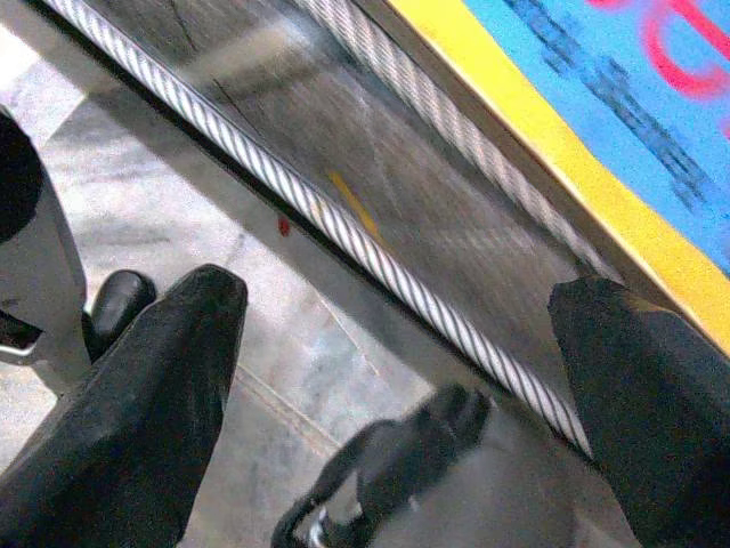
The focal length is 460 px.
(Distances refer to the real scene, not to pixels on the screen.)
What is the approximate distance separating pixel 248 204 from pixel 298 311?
155 millimetres

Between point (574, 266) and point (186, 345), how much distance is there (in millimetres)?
94

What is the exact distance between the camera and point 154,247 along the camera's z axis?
611 millimetres

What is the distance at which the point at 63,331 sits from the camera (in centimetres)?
41.2

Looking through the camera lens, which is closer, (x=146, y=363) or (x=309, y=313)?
(x=146, y=363)

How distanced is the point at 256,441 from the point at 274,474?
4.7 centimetres

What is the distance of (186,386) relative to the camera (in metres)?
0.067

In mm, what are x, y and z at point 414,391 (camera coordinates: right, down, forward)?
(62, 157, 593)

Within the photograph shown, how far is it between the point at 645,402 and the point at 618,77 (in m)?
0.078

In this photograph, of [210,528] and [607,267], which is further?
[210,528]

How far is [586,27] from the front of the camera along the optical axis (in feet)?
0.359

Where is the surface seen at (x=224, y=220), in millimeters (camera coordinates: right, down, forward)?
(-188, -63, 611)

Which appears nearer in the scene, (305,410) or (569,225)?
(569,225)

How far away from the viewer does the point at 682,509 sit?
62 mm

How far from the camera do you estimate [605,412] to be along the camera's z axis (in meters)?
0.079

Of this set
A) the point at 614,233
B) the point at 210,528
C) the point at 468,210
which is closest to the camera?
the point at 614,233

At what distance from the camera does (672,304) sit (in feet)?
0.344

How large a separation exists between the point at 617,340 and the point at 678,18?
8.6 cm

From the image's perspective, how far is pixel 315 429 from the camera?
593 mm

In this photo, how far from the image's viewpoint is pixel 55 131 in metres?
0.618

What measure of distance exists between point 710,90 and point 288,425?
0.575 metres

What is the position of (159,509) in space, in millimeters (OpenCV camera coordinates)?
(-29, 33, 64)

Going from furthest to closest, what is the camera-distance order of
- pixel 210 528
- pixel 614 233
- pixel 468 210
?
1. pixel 210 528
2. pixel 468 210
3. pixel 614 233
